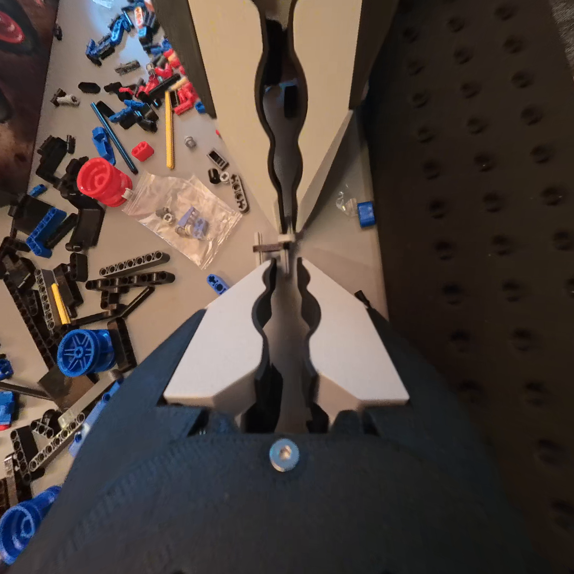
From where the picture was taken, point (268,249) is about 153 millimetres away.
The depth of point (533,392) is 101 millimetres.
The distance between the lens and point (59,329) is 179 millimetres.
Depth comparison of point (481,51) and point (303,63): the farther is point (481,51).
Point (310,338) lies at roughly 81 millimetres from the camera.
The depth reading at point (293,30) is 91 millimetres.
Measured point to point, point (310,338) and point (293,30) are 115 millimetres apart.
